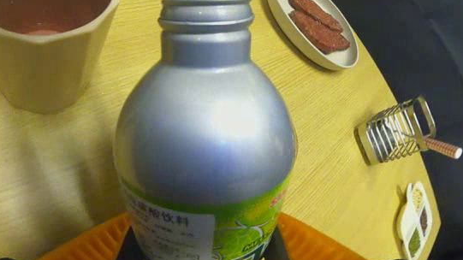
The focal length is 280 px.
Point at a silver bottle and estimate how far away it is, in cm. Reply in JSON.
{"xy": [205, 138], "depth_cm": 7.5}
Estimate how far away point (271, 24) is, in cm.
37.5
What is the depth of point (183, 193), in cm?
7.6
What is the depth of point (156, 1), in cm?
30.4
